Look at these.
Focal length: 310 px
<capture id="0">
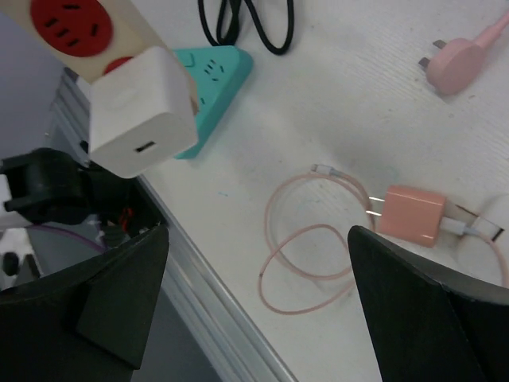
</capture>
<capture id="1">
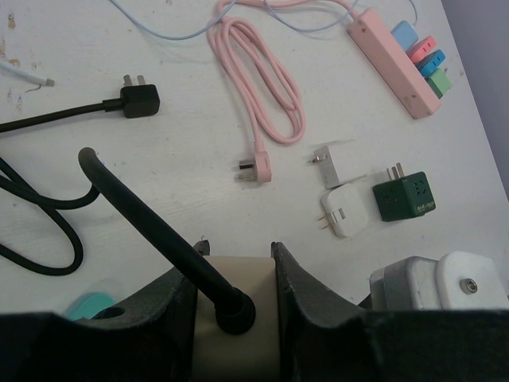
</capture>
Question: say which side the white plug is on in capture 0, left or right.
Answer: left

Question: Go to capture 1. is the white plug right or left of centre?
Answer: right

